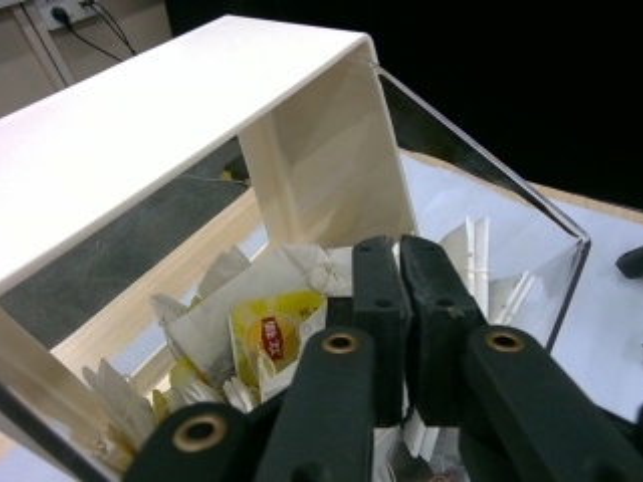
[request] Along the viewing direction, how far away is point 97,211?
[reply] 9.1 centimetres.
[request] Hey, which is nearer the camera, point 318,201 or point 302,41?
[reply] Point 302,41.
[request] What depth does the camera see point 159,163 at?
[reply] 10.1 centimetres.
[request] Quick one: depth of point 507,284?
[reply] 13.4 centimetres.
[request] Please tell me the depth of point 503,260 as seen from the camera.
[reply] 14.1 centimetres.
